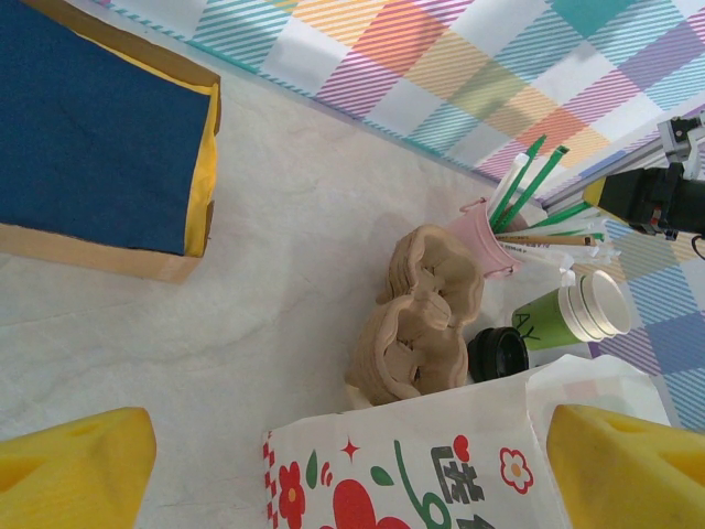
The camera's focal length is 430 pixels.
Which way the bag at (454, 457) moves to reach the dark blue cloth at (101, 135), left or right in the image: left.
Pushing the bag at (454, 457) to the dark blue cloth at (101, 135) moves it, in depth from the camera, farther
